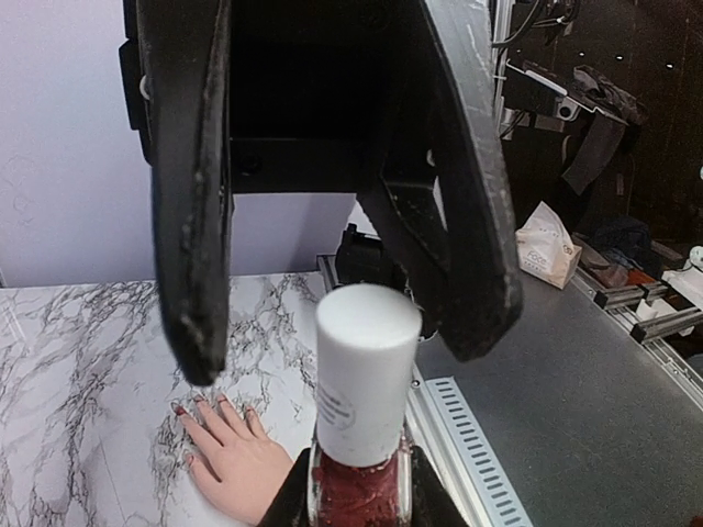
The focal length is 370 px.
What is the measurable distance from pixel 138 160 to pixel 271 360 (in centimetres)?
40.7

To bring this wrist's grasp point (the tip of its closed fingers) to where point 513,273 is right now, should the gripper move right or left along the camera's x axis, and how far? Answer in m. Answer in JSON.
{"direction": "right", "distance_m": 0.020}

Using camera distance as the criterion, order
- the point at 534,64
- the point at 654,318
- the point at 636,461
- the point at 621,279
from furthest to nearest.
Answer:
the point at 621,279, the point at 654,318, the point at 534,64, the point at 636,461

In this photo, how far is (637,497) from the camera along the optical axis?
27.3cm

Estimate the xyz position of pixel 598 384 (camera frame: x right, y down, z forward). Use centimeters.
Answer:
(33.7, 16.1, 43.1)

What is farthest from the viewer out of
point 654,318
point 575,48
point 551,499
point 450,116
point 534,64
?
point 575,48

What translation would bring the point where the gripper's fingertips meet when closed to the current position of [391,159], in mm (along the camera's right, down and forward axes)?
(8, -83, 4)

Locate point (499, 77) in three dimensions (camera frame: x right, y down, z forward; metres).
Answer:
(0.244, -0.334, 0.552)

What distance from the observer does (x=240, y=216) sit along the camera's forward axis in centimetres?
61.7

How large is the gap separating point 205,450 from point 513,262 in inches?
13.61

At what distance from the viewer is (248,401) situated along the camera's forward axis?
0.388m

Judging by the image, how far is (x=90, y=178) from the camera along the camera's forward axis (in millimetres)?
524

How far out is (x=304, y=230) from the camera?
66.7 centimetres

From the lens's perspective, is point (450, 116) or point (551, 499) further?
point (551, 499)

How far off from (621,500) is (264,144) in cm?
45.4

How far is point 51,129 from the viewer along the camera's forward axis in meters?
0.461

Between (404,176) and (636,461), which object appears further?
(636,461)

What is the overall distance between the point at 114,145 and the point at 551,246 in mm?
812

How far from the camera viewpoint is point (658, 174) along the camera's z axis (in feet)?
7.611

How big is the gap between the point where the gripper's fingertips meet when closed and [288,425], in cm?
30.2

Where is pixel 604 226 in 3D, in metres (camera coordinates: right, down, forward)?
(0.997, -0.178, 1.271)

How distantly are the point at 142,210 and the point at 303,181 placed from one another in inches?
23.40

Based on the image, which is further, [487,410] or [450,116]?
[487,410]

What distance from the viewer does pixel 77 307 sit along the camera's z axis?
1.621 ft

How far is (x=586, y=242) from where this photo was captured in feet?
4.058

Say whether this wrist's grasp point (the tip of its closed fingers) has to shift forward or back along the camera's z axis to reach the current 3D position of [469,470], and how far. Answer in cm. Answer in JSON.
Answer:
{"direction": "forward", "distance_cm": 23.5}

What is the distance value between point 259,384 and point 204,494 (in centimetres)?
15.6
